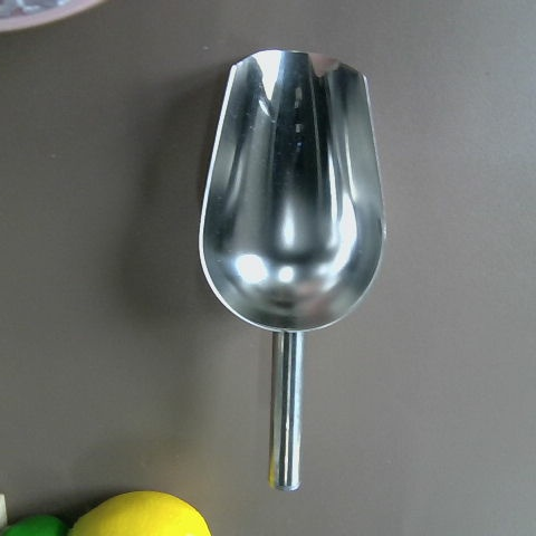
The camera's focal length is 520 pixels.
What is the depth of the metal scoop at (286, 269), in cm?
28.3
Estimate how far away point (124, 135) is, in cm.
28.3
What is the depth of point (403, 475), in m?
0.373
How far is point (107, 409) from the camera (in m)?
0.327
